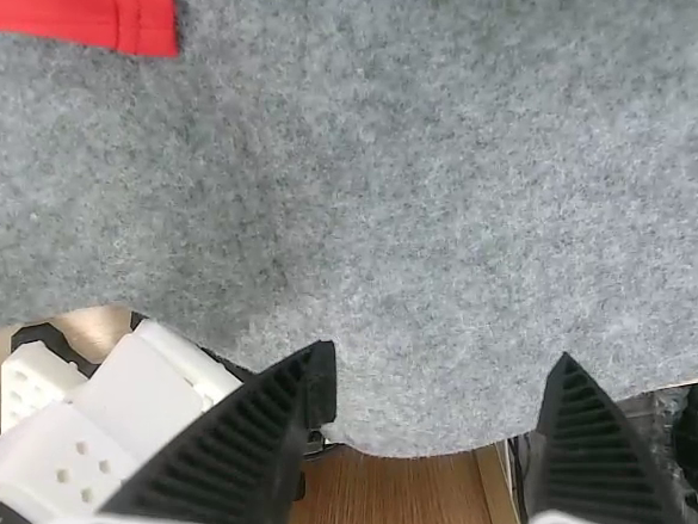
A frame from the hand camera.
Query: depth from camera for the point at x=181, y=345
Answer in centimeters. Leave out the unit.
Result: 22.5
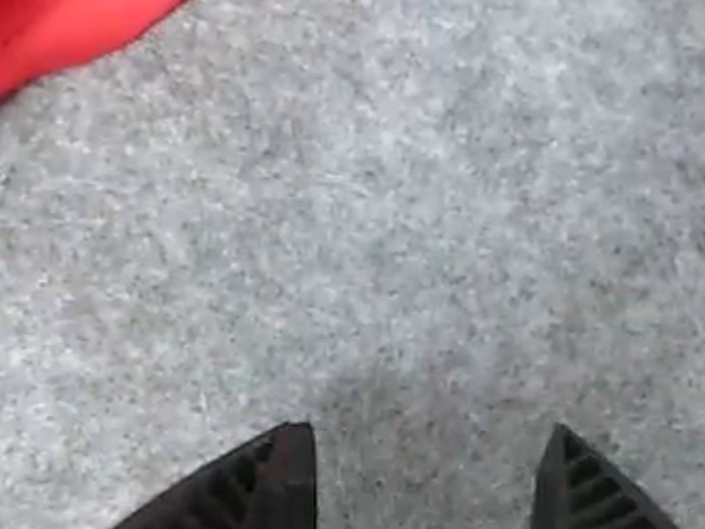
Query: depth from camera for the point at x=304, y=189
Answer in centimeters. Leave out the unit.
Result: 14.5
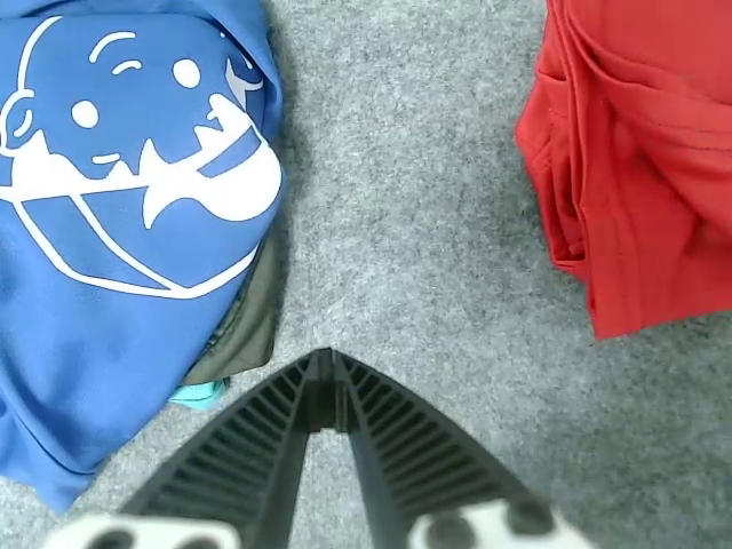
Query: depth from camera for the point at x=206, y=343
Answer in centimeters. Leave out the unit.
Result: 23.5
